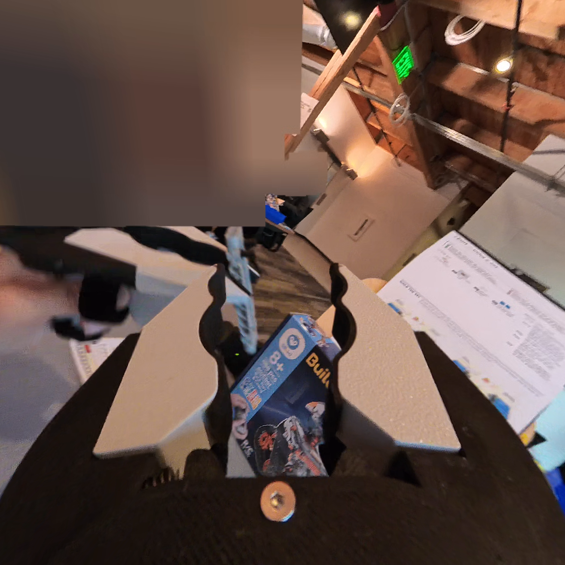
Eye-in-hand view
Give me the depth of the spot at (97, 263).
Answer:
15.3 cm.
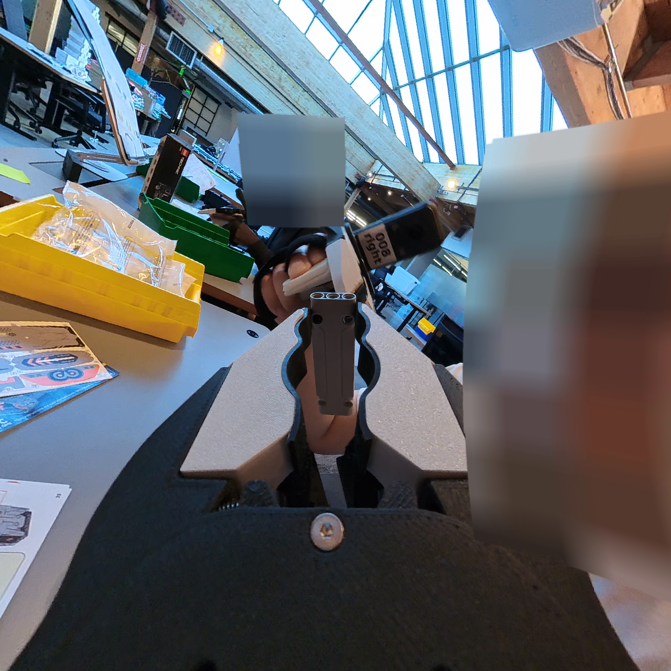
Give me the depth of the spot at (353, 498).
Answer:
41.4 cm.
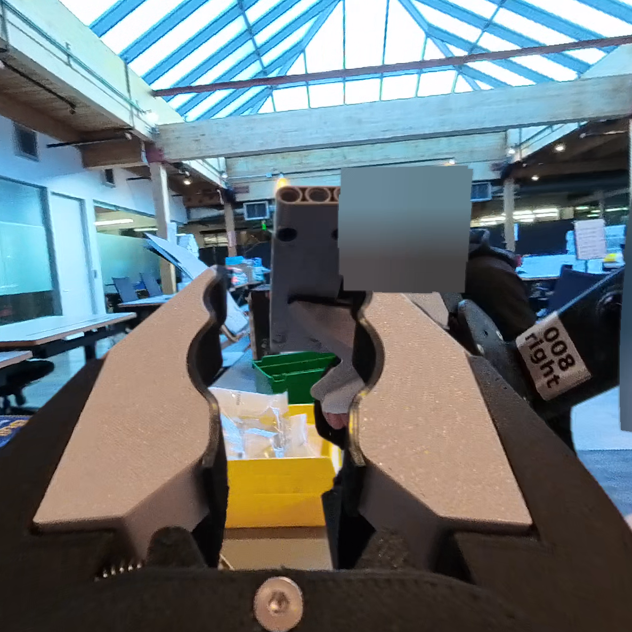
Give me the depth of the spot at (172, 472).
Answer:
6.9 cm.
